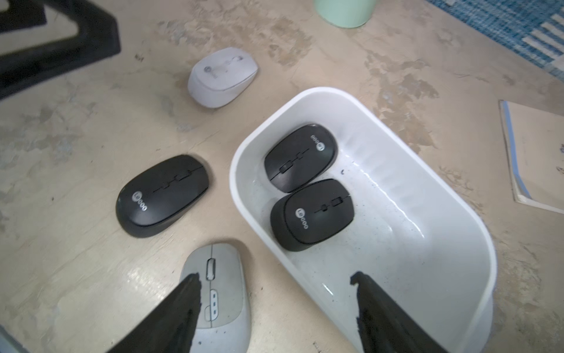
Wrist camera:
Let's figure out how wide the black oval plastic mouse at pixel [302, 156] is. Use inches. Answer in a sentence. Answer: The real-world width of the black oval plastic mouse at pixel [302, 156] is close to 2.3 inches.
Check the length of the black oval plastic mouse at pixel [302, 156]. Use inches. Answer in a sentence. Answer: The longest side of the black oval plastic mouse at pixel [302, 156] is approximately 3.6 inches.
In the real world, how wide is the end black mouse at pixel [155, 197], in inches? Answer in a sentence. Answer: Width-wise, the end black mouse at pixel [155, 197] comes in at 2.4 inches.
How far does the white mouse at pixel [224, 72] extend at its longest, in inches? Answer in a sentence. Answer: Based on the photo, the length of the white mouse at pixel [224, 72] is estimated at 3.8 inches.
